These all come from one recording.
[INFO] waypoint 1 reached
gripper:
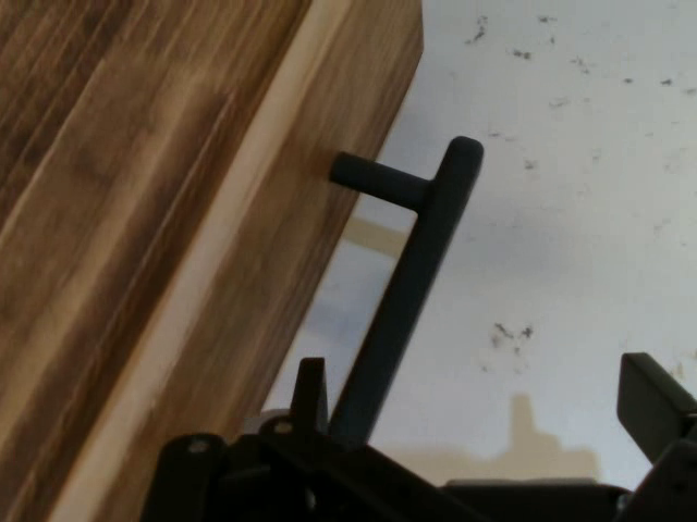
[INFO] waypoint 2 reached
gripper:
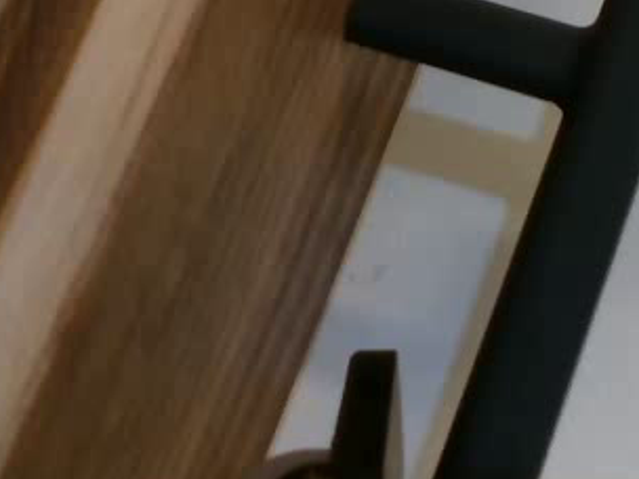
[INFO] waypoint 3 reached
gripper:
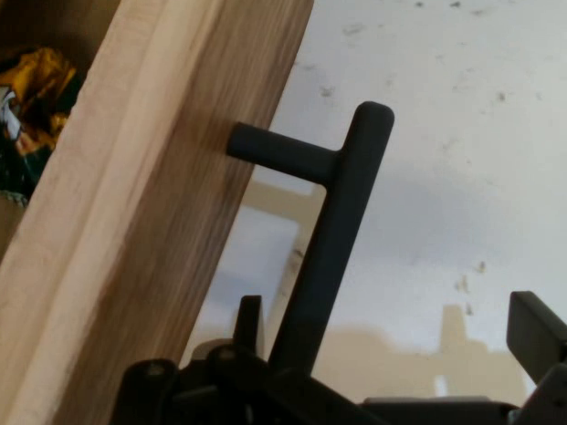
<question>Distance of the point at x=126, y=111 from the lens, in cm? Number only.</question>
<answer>13.3</answer>
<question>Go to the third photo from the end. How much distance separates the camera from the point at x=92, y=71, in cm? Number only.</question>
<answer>21.7</answer>
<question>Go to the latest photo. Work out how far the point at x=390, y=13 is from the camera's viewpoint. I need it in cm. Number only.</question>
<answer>28.8</answer>
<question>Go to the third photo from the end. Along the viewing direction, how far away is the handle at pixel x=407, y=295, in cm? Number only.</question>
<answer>24.4</answer>
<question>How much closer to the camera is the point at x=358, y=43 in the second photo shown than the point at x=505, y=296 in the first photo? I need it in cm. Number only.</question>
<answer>8.6</answer>
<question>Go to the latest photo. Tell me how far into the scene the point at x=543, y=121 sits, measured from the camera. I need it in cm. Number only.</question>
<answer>26.4</answer>
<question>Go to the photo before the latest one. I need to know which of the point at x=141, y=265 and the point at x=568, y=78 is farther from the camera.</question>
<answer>point at x=568, y=78</answer>
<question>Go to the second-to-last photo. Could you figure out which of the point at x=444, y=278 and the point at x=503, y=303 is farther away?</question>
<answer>point at x=444, y=278</answer>
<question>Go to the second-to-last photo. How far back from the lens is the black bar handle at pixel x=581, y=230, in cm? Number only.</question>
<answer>19.4</answer>
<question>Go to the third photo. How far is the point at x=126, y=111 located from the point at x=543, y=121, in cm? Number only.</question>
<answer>20.9</answer>
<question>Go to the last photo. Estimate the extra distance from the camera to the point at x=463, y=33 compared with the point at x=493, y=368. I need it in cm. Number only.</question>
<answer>4.3</answer>
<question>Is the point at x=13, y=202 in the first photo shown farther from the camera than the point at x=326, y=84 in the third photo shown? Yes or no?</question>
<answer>No.</answer>
